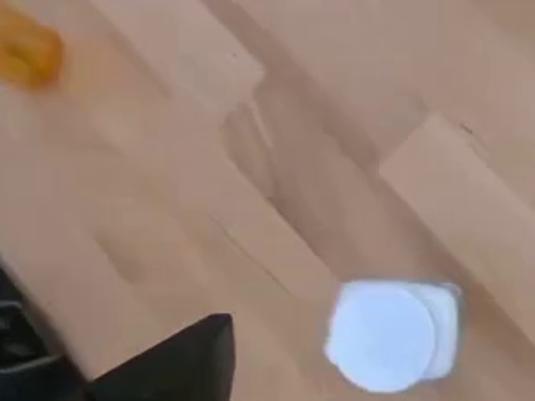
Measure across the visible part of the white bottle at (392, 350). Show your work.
Real size ≈ 3.9 cm
Edges: (392, 280), (392, 392)
Apparent size = 392 - 280 = 112 px
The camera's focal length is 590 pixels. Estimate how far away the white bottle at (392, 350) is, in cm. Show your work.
Depth = focal length × real size / apparent size = 590 × 3.9 / 112 = 20.5 cm
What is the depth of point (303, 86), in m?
0.307
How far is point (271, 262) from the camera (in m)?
0.307
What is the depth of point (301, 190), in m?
0.304
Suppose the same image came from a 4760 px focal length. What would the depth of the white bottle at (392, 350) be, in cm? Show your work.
Depth = focal length × real size / apparent size = 4760 × 3.9 / 112 = 165.8 cm
